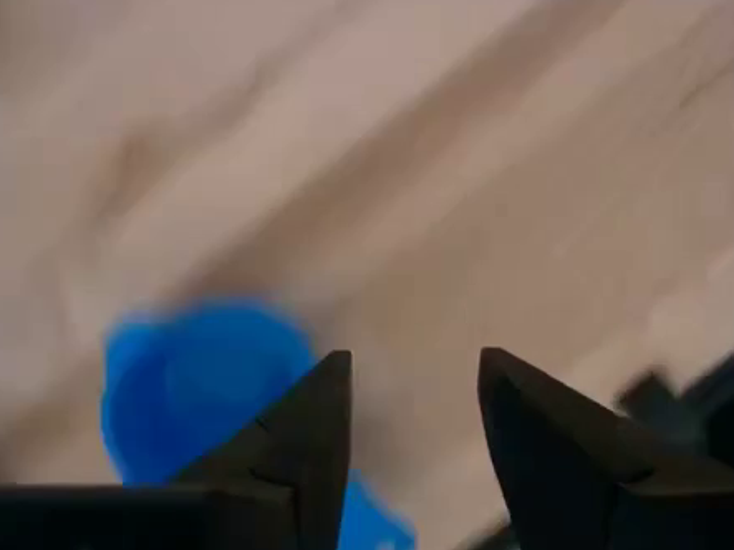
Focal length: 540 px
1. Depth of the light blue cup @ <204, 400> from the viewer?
230 mm
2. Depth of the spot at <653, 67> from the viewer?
227 mm
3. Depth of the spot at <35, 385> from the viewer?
234 mm
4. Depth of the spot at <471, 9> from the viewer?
216 mm
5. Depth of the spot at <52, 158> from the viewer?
215 mm
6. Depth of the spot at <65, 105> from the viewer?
211 mm
